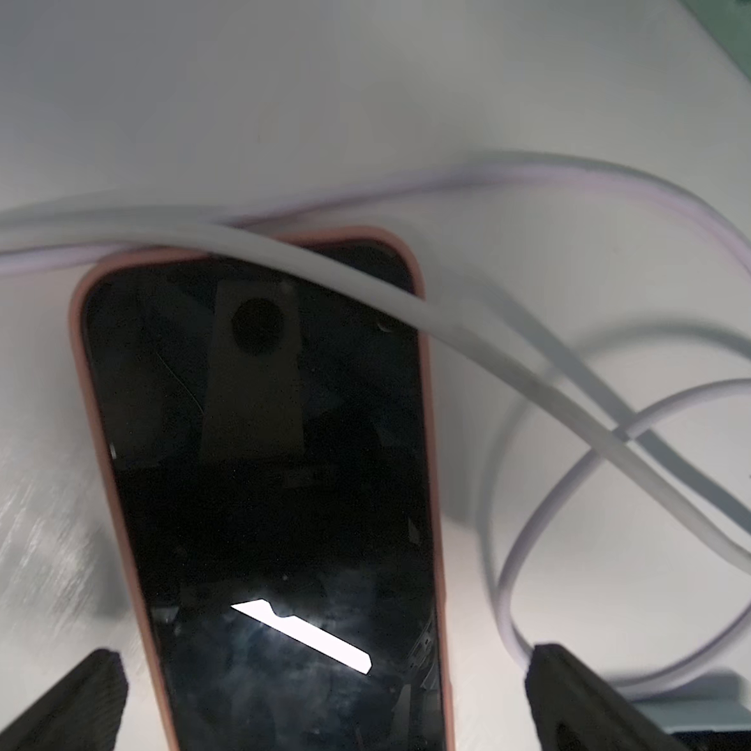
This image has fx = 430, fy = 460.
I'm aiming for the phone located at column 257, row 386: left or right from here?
That's left.
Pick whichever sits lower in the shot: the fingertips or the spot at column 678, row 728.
In the shot, the spot at column 678, row 728 appears lower than the fingertips.
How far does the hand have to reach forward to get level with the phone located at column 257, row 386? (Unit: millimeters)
About 28 mm.
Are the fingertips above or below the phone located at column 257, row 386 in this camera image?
In the camera image, the fingertips are below the phone located at column 257, row 386.
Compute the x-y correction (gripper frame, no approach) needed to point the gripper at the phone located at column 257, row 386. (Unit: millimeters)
You'd move 16 mm left and 47 mm up.
